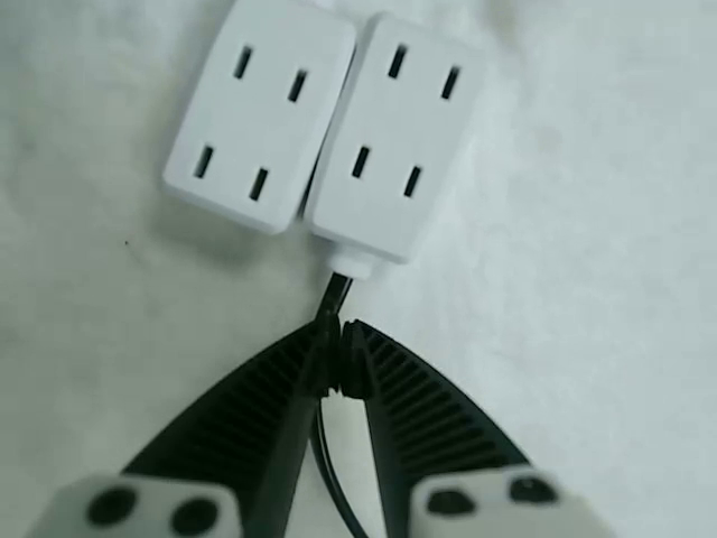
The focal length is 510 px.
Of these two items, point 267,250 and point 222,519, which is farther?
point 267,250

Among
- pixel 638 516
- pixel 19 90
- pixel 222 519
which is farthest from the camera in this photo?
pixel 638 516

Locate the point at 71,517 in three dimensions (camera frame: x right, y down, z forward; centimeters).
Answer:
(-3.7, 3.4, 6.7)

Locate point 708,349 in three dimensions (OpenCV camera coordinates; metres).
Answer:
(0.099, 0.024, 0.141)

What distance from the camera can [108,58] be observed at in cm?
12.0

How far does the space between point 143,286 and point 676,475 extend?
15.8 centimetres

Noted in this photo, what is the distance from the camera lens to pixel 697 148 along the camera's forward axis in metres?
0.132

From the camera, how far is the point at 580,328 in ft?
0.456

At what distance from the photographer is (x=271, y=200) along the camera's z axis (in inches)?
4.30

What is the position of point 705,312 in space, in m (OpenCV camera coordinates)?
(0.096, 0.014, 0.139)

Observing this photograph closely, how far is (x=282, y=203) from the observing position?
0.359ft

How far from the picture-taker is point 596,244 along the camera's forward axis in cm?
13.5

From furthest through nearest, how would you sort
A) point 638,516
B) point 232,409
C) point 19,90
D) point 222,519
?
point 638,516
point 19,90
point 232,409
point 222,519

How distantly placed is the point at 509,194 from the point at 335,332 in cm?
5.8

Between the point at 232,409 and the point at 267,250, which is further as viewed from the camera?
the point at 267,250

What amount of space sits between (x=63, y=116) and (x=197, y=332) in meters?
0.062

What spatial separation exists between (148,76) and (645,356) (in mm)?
149

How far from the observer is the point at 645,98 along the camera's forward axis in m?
0.129

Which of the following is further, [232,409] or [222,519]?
[232,409]

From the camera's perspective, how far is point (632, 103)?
5.10 inches

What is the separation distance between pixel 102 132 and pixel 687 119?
0.147 m

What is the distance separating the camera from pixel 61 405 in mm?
135

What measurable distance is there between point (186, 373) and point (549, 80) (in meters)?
0.120
